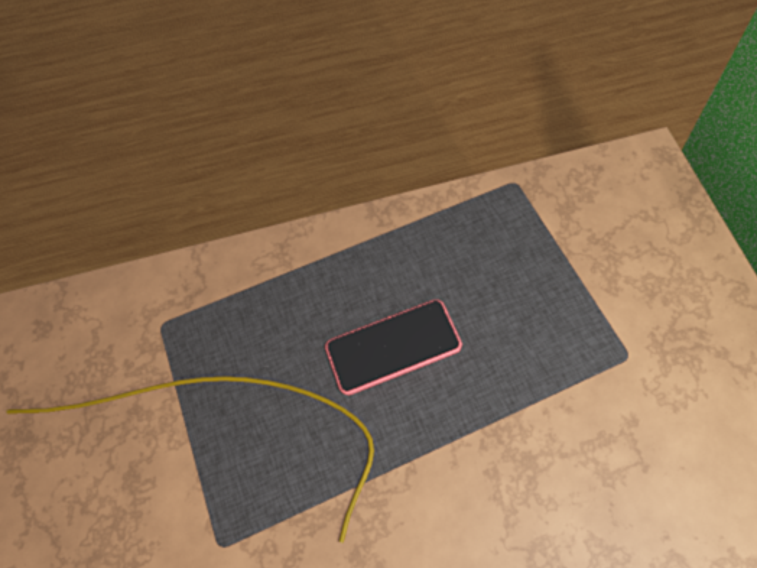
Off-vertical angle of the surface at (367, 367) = 90°
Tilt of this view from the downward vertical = 30°
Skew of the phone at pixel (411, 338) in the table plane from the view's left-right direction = 19°
